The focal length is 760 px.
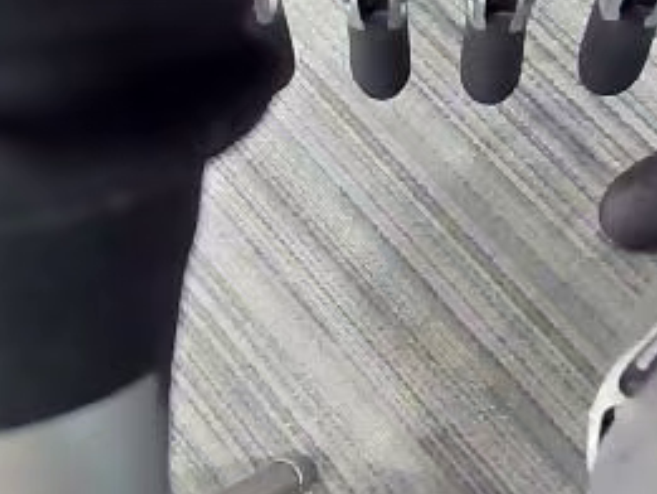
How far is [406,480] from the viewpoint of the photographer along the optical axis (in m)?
0.615

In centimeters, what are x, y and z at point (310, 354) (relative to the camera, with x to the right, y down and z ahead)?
(-1.4, 9.0, 64.4)

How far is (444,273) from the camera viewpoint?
0.601 metres

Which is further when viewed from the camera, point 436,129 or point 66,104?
point 436,129

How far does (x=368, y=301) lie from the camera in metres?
0.624

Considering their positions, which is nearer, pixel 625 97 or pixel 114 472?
pixel 114 472

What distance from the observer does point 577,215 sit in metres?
0.564

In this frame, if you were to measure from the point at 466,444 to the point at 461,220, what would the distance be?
17.6cm

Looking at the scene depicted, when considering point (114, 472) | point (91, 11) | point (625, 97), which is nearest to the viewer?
point (91, 11)

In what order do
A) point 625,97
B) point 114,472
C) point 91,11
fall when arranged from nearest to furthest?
point 91,11 → point 114,472 → point 625,97

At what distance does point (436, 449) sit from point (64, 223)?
0.581 meters

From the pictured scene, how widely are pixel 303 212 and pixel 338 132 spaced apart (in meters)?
0.074

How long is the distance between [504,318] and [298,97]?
252mm

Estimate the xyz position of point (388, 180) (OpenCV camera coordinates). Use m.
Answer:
(0.049, -0.055, 0.617)

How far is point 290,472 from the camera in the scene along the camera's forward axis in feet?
2.006

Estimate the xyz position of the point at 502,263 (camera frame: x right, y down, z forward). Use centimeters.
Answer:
(13.5, 1.3, 58.4)

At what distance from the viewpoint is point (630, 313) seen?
0.551 m

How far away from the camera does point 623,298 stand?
553 mm

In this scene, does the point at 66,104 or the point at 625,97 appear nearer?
the point at 66,104

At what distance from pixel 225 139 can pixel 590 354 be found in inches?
21.53

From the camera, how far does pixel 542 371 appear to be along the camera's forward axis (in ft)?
1.885

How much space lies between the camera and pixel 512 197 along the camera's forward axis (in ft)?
1.908
